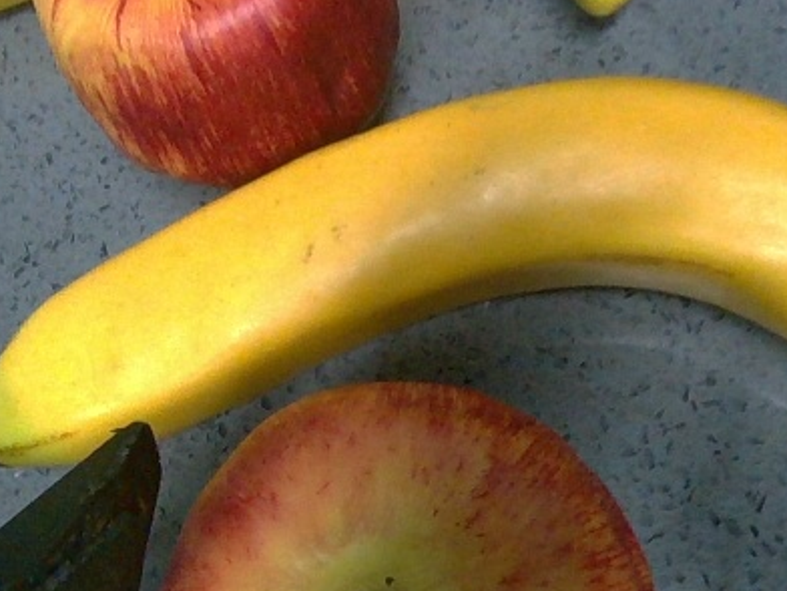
how far is the long banana at [529, 226] off the gripper centerline, left or right?
=> 12 millimeters right
Tell me the up/down offset of the long banana at [529, 226] relative to the end effector's line of sight in the wrist image.
=> 6 millimeters up
How much approach distance remains between the fingertips and the long banana at [529, 226]?
=> 46 millimeters
